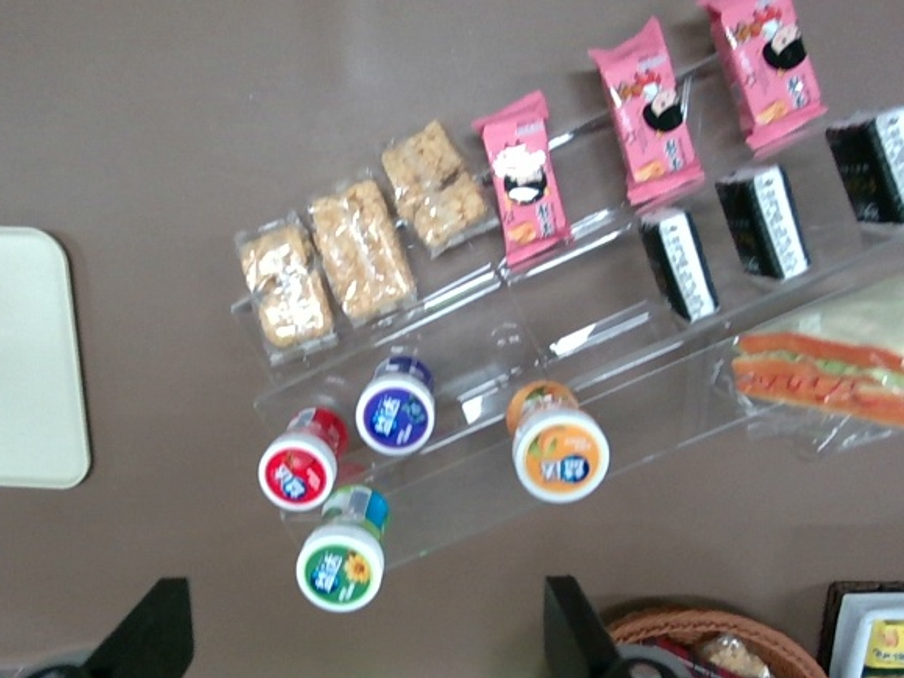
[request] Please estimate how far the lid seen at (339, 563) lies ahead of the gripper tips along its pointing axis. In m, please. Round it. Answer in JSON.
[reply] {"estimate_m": 0.21}
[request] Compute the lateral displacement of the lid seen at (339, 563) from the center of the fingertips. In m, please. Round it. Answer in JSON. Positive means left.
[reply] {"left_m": 0.04}
